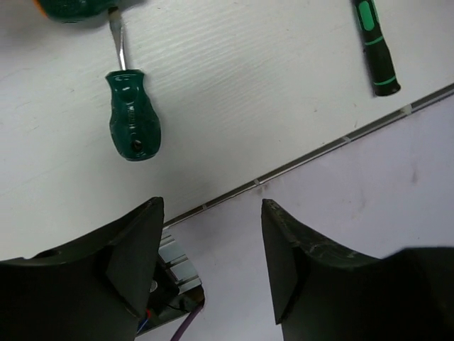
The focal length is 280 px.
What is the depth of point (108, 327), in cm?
8.1
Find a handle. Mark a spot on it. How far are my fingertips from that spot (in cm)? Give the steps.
Where the fingertips would meet: pixel (211, 204), depth ≈ 14.9 cm
Handle: pixel (135, 121), depth ≈ 18.2 cm
Ahead = object depth - fingertip depth = 18.2 - 14.9 = 3.3 cm
Right of the fingertips ≈ -5.1 cm
Down from the fingertips ≈ -5.1 cm
Distance = sqrt(ahead^2 + right^2 + down^2) = sqrt(3.3^2 + (-5.1)^2 + (-5.1)^2) = 7.9 cm
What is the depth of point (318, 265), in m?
0.06
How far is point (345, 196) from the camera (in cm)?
29.1
